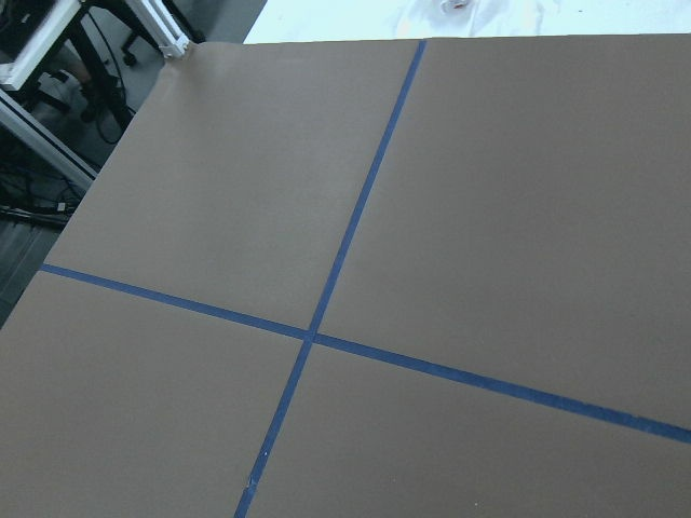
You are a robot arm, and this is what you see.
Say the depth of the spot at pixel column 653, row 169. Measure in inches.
17.6 in
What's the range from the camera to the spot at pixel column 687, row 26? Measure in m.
0.633 m
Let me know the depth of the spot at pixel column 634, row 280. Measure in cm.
40.6 cm
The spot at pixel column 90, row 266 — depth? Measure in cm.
61.0 cm
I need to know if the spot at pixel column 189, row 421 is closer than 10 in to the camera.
no
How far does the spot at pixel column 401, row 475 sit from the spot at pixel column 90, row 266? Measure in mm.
447 mm
